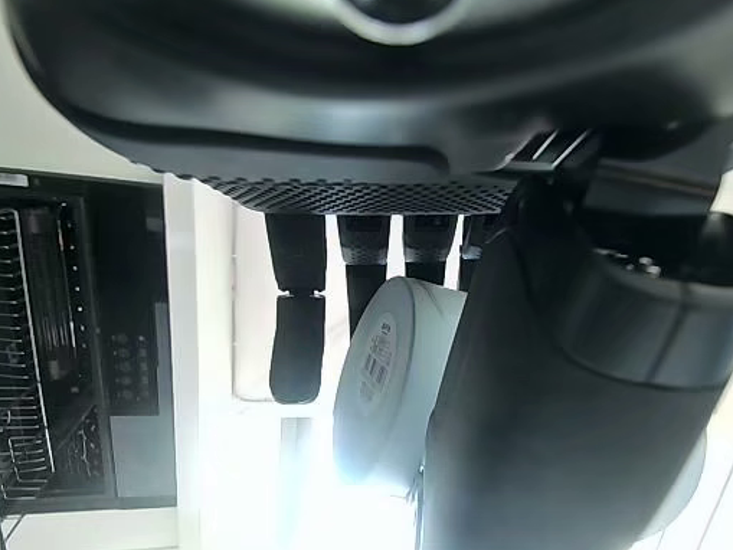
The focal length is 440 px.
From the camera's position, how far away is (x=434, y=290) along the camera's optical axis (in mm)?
114

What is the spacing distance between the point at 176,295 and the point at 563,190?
70.0 cm

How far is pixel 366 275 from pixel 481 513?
0.103 m

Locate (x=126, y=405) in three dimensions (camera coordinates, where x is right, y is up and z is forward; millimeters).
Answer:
(-395, -218, 750)

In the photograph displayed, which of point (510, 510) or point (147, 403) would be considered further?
point (147, 403)

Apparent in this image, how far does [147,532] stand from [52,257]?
51.7 cm

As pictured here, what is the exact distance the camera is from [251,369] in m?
1.312

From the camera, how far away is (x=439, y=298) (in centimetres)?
11.1

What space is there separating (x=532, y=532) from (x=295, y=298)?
11.0cm

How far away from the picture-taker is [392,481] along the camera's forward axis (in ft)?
0.319

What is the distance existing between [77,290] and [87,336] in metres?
0.075

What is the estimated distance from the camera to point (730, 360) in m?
0.047

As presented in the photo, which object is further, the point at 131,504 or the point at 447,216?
the point at 131,504

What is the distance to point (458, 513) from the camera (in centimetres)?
6.5

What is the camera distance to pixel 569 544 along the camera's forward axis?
0.060 m

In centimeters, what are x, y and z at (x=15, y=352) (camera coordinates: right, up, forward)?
(-52.8, -11.8, 69.9)

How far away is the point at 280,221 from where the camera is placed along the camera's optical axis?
0.143 metres

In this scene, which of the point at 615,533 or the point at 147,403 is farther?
the point at 147,403

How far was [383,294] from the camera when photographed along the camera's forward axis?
5.01 inches

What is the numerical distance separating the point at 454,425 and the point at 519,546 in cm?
2.0

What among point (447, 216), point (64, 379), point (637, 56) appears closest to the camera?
point (637, 56)

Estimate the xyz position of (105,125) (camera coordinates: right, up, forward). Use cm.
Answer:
(-3.1, 1.8, 5.6)

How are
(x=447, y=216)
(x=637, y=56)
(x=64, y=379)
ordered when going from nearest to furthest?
(x=637, y=56) < (x=447, y=216) < (x=64, y=379)
